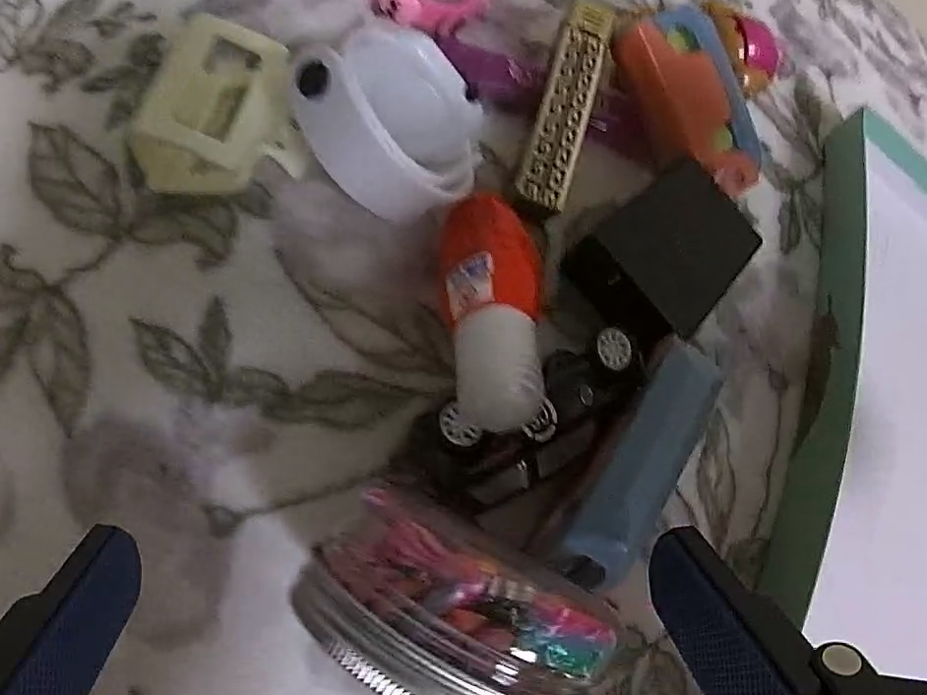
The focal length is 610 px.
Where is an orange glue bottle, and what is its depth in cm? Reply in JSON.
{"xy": [489, 262], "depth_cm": 14.6}
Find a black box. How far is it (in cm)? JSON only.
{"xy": [669, 253], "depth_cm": 15.8}
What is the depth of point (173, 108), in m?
0.150
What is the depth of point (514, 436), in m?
0.139
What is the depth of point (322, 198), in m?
0.181
